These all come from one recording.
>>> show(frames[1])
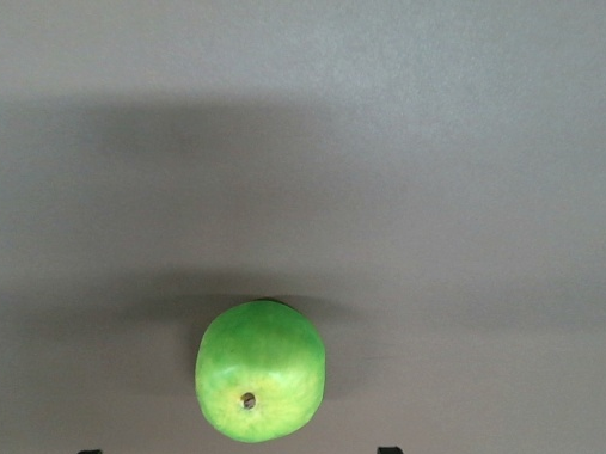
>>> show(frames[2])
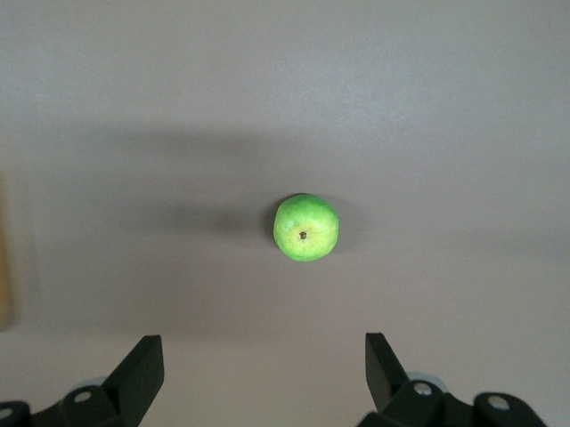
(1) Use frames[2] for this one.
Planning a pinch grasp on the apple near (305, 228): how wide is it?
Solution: about 75mm
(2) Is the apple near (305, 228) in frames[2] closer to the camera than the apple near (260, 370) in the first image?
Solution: no
